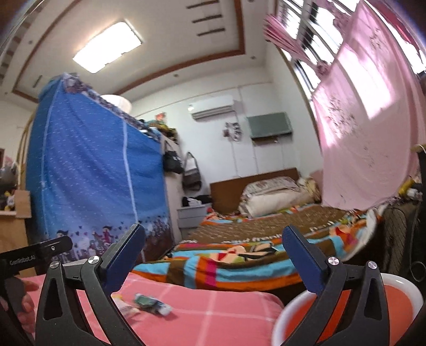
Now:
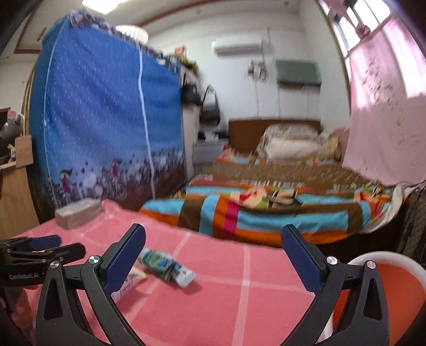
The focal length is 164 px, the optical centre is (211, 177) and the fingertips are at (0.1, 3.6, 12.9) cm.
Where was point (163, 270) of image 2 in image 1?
[150, 305]
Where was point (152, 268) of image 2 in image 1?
[143, 306]
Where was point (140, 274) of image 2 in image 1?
[135, 309]
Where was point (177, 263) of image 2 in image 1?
[160, 302]
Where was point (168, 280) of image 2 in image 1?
[154, 312]
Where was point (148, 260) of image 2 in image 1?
[140, 301]
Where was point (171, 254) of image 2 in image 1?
[156, 298]
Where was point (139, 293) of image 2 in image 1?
[135, 320]
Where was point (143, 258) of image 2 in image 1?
[136, 300]
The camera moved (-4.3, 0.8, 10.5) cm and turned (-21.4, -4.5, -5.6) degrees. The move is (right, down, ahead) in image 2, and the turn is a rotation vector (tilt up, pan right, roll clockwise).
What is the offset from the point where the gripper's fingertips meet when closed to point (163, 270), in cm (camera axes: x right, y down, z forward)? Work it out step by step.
Match in image 1: (150, 305)
Lens distortion: too large to triangulate
Depth ≈ 16.2 cm
Right of the camera ≈ -5.5 cm
Down from the camera ≈ 10.7 cm
Offset = (right, down, depth) - fingertips = (-5.5, 10.7, 16.2) - (0.1, 3.6, 12.9) = (-5.6, 7.1, 3.3) cm
Between the fingers? no
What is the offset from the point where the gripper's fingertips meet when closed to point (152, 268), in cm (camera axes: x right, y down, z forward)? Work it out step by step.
Match in image 1: (143, 306)
Lens distortion: too large to triangulate
Depth ≈ 17.3 cm
Right of the camera ≈ -7.3 cm
Down from the camera ≈ 11.4 cm
Offset = (right, down, depth) - fingertips = (-7.3, 11.4, 17.3) - (0.1, 3.6, 12.9) = (-7.4, 7.8, 4.4) cm
Between the fingers? no
